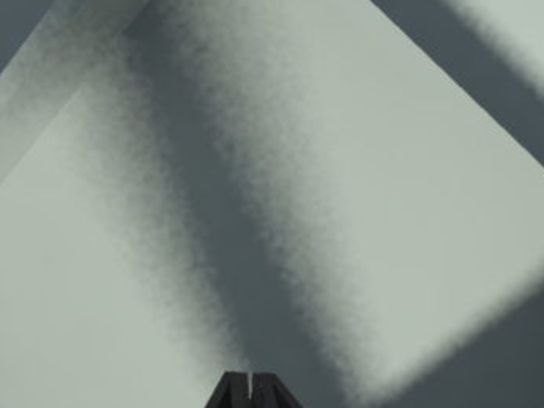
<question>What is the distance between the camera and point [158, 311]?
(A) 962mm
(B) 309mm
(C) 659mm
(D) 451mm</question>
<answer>B</answer>
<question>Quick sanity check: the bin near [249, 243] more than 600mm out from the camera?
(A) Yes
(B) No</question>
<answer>B</answer>
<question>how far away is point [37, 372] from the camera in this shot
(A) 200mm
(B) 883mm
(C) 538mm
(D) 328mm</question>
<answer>D</answer>
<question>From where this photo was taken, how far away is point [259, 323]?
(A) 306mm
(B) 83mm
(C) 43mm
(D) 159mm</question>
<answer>A</answer>
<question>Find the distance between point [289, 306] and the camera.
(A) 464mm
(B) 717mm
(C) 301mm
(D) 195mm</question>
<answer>C</answer>
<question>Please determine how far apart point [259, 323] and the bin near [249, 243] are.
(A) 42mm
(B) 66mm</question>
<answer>A</answer>
